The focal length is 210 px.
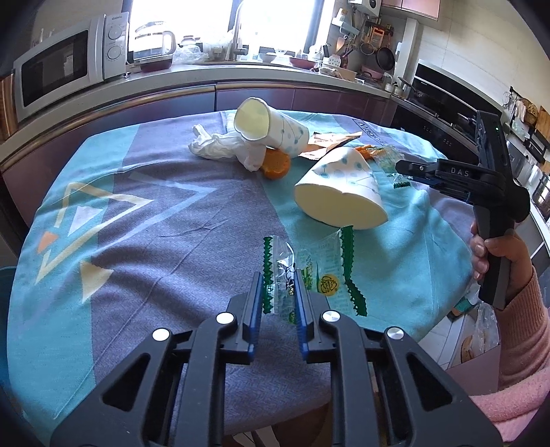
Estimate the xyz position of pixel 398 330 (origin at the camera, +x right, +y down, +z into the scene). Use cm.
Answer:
(4.8, 4.3, 6.5)

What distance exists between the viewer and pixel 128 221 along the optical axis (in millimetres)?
157

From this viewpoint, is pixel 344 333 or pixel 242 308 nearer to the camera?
pixel 344 333

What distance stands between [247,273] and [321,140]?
231 mm

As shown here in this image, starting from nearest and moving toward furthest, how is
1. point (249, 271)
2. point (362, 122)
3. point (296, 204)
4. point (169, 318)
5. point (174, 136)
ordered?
point (169, 318)
point (249, 271)
point (296, 204)
point (174, 136)
point (362, 122)

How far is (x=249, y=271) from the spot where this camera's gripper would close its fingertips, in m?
0.026

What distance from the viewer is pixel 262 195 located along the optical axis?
210 mm

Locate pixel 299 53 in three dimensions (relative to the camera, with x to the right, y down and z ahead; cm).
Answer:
(17.7, -129.3, 122.5)

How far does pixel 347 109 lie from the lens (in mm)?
1008

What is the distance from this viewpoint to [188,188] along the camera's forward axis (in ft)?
0.660

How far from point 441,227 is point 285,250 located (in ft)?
0.810

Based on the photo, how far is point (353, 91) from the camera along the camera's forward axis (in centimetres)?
94.9

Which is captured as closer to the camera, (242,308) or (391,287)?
(242,308)

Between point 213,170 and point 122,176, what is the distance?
112 mm

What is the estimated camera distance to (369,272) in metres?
0.164

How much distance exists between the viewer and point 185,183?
8.12 inches

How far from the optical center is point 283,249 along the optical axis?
133 millimetres

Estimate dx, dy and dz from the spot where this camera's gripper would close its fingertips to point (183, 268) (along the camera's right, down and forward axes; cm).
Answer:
(-6.7, -0.2, 0.9)

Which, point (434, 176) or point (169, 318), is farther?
point (434, 176)

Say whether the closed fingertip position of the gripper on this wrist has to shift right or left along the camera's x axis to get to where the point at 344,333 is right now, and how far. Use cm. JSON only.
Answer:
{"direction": "right", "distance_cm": 2.5}

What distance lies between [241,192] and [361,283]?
0.459 ft

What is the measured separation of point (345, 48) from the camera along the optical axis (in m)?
1.171

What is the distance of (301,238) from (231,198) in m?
0.077

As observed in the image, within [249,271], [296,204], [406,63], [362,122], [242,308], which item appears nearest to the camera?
[242,308]

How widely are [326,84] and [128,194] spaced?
36.79 inches

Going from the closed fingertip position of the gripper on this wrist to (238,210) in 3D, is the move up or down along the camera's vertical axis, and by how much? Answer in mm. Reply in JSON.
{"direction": "up", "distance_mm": 46}

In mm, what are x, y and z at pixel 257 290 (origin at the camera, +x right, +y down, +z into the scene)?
(-10, 34, 103)
